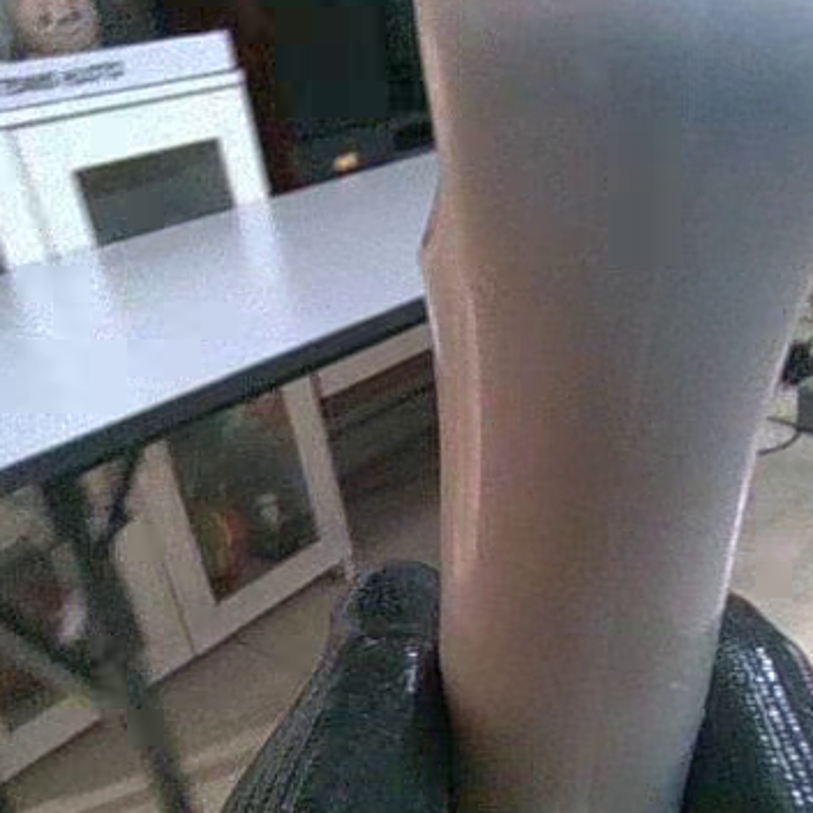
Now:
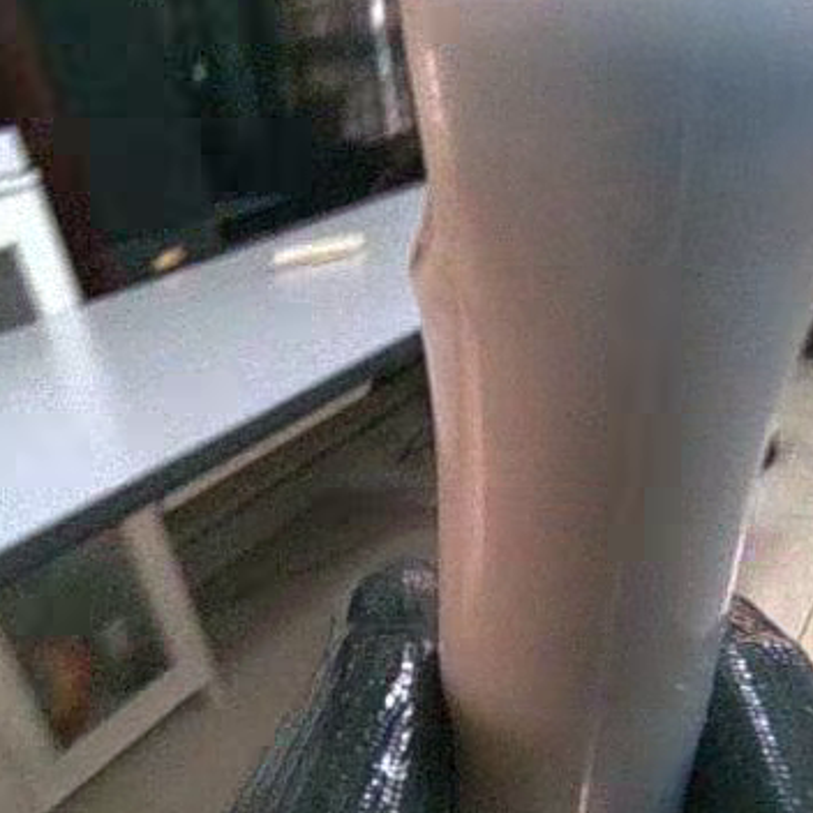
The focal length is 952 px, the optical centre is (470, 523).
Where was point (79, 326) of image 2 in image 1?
[265, 217]
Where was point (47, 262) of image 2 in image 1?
[245, 156]
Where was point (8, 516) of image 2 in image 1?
[241, 349]
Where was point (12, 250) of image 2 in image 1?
[217, 143]
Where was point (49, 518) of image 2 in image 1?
[276, 352]
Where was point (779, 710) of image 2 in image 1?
on the gripper
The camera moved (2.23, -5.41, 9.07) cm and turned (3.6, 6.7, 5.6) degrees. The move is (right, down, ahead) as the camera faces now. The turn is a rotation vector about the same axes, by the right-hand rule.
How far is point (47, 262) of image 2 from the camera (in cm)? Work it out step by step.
Match in image 1: (245, 156)
Lens distortion: small
With the camera's turn undone = (245, 156) rotated by (-3.6, -6.7, -5.6) degrees = (97, 240)
Shift in x = 97 - 47 = 50 px
Pixels from centre = 97 - 470 = -373 px
Depth = (focal length × move right - pixels from centre × move ahead) / shift = (952 × 2.23 - (-373) × 9.07) / 50 = (2122.96 - (-3383.11)) / 50 = 5506.07 / 50 = 110.1 cm
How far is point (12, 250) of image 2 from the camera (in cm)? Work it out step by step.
Match in image 1: (217, 143)
Lens distortion: small
With the camera's turn undone = (217, 143) rotated by (-3.6, -6.7, -5.6) degrees = (66, 229)
Shift in x = 66 - 12 = 54 px
Pixels from centre = 66 - 470 = -404 px
Depth = (focal length × move right - pixels from centre × move ahead) / shift = (952 × 2.23 - (-404) × 9.07) / 54 = (2122.96 - (-3664.28)) / 54 = 5787.24 / 54 = 107.2 cm
